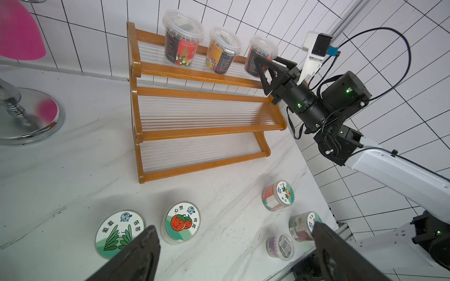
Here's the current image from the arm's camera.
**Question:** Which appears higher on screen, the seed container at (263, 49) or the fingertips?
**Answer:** The seed container at (263, 49)

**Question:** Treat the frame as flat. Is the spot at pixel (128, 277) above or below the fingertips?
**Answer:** Below

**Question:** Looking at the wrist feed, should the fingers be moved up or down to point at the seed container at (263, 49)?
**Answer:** Up

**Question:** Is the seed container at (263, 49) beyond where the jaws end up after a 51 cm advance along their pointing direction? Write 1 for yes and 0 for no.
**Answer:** 0

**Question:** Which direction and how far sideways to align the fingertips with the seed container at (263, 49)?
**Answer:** Right: 6.6 cm

